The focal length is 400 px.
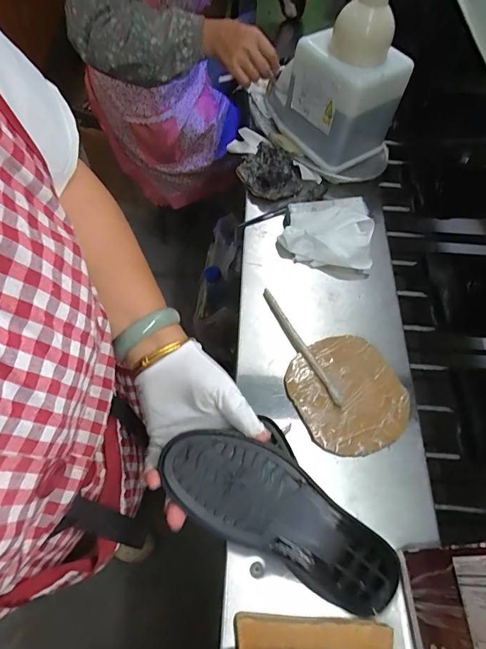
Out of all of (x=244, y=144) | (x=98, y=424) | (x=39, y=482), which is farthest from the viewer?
(x=244, y=144)

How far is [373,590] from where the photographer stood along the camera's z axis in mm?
325

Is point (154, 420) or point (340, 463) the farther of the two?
point (340, 463)

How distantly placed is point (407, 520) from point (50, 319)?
46.0 cm

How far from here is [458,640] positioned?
34.7cm

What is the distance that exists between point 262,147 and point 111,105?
60.4cm

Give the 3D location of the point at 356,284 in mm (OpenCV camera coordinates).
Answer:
(181, -64, 629)

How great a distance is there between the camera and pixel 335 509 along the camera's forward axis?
325mm

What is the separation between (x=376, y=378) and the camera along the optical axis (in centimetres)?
53.3

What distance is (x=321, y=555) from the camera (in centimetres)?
31.7

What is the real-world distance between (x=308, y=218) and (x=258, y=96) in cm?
32.4

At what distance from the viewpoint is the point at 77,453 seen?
29.3cm

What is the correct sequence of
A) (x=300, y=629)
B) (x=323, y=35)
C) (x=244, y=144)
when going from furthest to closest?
(x=244, y=144) > (x=323, y=35) > (x=300, y=629)

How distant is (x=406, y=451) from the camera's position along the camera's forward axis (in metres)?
0.504

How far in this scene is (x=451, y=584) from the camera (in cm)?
36.2

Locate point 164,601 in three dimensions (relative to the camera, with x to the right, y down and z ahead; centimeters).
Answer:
(-20.0, 70.3, 102.6)

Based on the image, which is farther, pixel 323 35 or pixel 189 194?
pixel 189 194

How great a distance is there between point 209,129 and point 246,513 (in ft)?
3.375

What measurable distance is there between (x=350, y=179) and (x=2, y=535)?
2.252ft

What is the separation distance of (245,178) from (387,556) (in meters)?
0.581

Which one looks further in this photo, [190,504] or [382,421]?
[382,421]

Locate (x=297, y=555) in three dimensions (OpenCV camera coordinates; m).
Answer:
(0.043, 0.182, 0.316)

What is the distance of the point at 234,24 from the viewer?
0.655m
